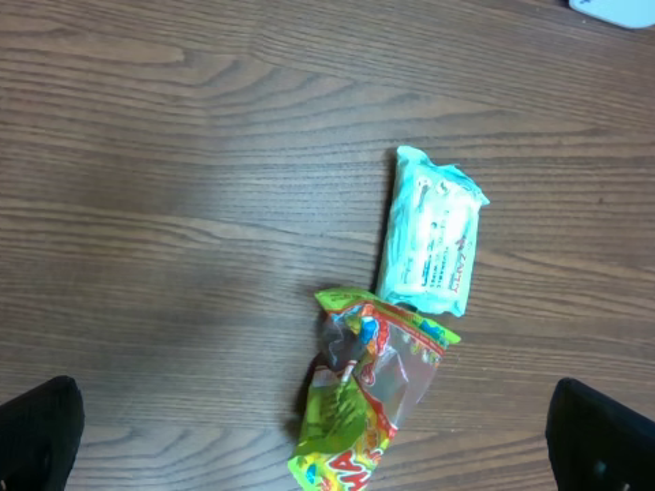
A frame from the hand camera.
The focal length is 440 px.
- is the point at (x=515, y=77) more distant from the lens than the point at (x=652, y=418)
- no
- Which is at a greater distance from the camera, the point at (x=112, y=71) or the point at (x=378, y=66)?
- That's the point at (x=378, y=66).
- how far apart the point at (x=652, y=418) and the point at (x=460, y=209)
Use mm.
- Close to 311 millimetres.
- Please report the distance between the lens and the point at (x=440, y=328). Use mm.
- Around 349 millimetres.
- Find the distance between the point at (x=515, y=77) and the point at (x=486, y=242). Use mm.
- Around 144 millimetres, point to point.
